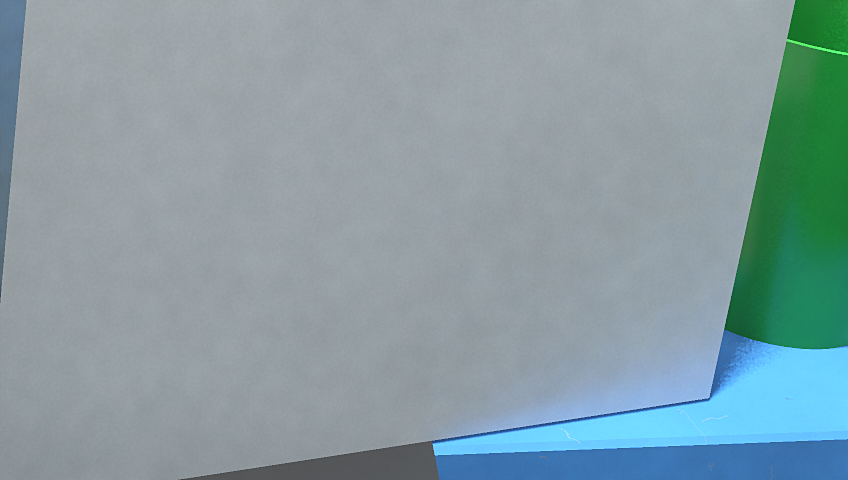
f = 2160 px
Input: Compare the depth of pixel (779,192) and pixel (92,265); which is closer to the camera? Answer in a sentence.
Output: Pixel (92,265) is closer to the camera.
Input: What's the z-distance of pixel (215,441) from the camera? Roughly is fine. Tell me briefly.
Output: Roughly 583mm.
Input: For pixel (841,5) and pixel (312,394), how much farther from the camera is the first? Roughly is fine. Answer in a sentence.
Output: Pixel (841,5) sits 174mm further back.
Input: Pixel (220,79) or pixel (640,454): which one is farther away from the camera? Answer in a sentence.
Output: Pixel (640,454) is further away.
Input: How far is pixel (220,79) to pixel (215,441)? Roughly is fine. Tell me briefly.
Output: Roughly 104mm in a straight line.
